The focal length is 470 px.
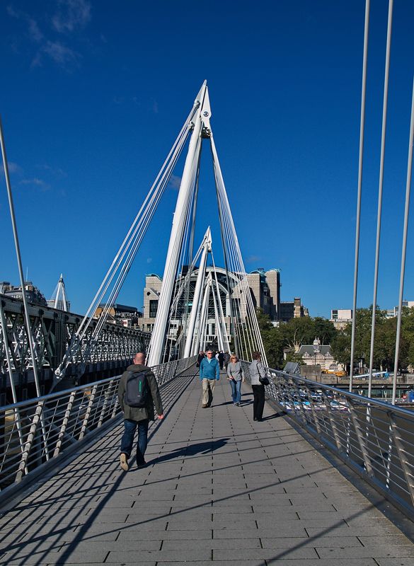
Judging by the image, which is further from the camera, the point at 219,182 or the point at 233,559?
the point at 219,182

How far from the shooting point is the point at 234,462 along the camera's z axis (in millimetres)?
5918

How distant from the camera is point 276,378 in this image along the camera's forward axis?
1242 centimetres

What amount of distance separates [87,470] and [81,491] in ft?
2.78

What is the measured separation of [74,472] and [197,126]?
15.8m

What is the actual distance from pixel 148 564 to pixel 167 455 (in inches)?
132

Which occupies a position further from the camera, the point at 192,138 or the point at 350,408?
the point at 192,138

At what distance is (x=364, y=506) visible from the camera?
13.6ft

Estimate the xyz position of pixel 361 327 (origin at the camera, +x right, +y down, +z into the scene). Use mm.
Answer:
(25860, 7533, 79438)

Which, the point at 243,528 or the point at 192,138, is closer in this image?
the point at 243,528

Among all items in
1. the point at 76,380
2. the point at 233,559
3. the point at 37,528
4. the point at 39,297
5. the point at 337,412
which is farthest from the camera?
the point at 39,297

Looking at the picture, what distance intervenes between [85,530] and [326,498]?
2.19 metres

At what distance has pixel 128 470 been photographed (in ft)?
18.2

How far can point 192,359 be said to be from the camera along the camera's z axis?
144 feet

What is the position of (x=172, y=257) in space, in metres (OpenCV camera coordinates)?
(-1.17, -0.85, 16.03)

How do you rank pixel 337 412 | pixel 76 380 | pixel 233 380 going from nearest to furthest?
1. pixel 337 412
2. pixel 233 380
3. pixel 76 380

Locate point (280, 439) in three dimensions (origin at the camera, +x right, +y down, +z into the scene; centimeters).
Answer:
(116, 246, 744)

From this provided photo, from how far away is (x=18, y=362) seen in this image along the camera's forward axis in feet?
82.6

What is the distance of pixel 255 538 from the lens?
3490mm

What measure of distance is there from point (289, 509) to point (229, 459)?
6.63 feet

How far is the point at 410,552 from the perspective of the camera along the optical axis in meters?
3.20

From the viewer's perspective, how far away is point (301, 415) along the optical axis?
30.3 ft

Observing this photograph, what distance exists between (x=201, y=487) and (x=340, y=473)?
1.62 m
